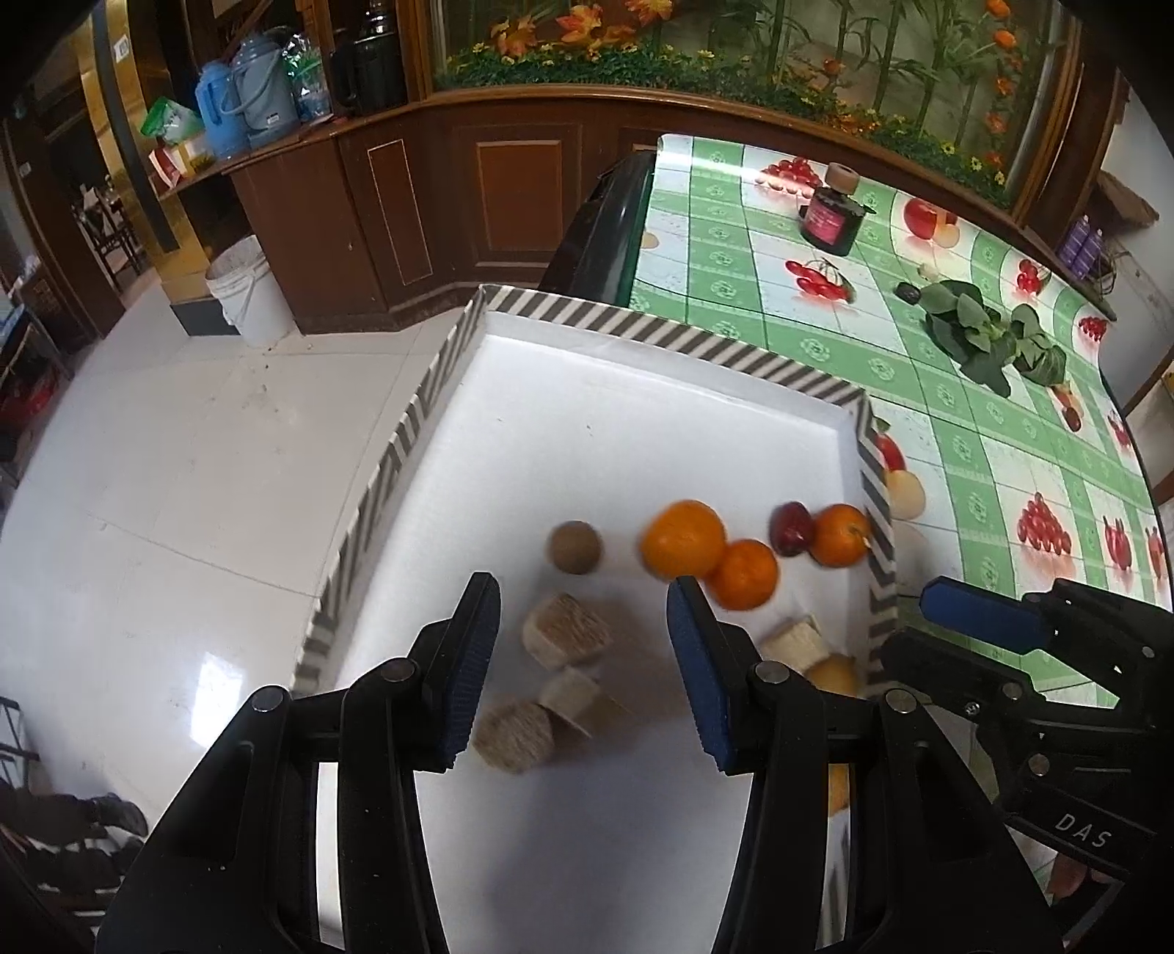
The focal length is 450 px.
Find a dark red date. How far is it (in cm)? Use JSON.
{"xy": [791, 527], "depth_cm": 19.1}
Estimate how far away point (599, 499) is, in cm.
20.8
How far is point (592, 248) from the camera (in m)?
0.331
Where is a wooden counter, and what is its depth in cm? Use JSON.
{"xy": [441, 199], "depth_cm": 110.0}
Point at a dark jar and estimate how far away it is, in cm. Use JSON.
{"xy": [833, 213], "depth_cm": 32.9}
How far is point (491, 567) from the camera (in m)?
0.187
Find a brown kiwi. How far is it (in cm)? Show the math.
Pixel: (574, 545)
Endpoints: (546, 548), (603, 548)
Size in pixels = 603 − 546 = 57 px
Real size ≈ 2.4 cm
Depth = focal length × real size ÷ size in pixels = 450 × 2.4 ÷ 57 = 18.9 cm
